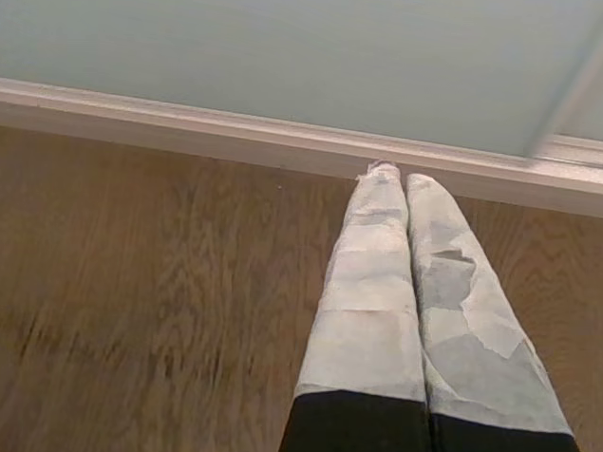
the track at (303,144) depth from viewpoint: 74cm
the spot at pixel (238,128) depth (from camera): 74cm
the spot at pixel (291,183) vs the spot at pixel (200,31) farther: the spot at pixel (291,183)
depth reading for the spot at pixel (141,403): 67cm
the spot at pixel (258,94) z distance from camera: 70cm
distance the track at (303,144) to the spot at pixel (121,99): 23cm
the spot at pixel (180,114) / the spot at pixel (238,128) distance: 7cm
